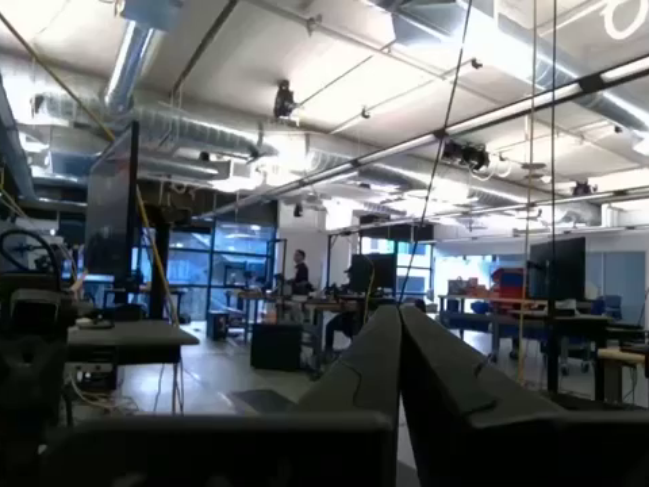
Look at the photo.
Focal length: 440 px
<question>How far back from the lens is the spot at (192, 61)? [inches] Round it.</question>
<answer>139 inches</answer>
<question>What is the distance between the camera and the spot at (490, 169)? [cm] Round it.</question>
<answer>464 centimeters</answer>
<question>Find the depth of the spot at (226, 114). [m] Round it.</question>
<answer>4.26 meters</answer>
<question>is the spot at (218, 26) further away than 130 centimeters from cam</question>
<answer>yes</answer>
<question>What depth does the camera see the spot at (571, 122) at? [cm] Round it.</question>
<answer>377 centimeters</answer>
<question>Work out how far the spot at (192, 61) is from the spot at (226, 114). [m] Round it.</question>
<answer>0.77 meters</answer>
